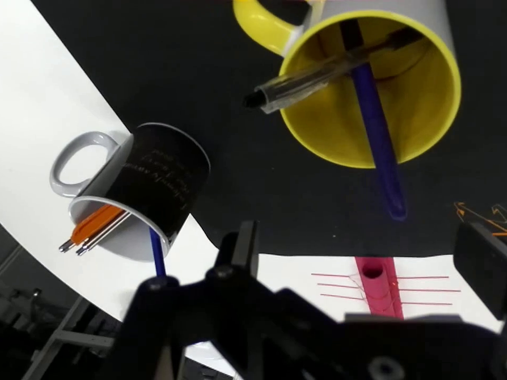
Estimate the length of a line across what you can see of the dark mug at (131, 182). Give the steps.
Actual size ~ 13.1 cm
Edge pixels: (65, 146), (188, 214)
Size in the image = sqrt((188 - 65)**2 + (214 - 146)**2) = 141 px
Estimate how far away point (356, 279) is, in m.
0.481
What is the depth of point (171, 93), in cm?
33.1
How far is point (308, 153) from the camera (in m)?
0.343
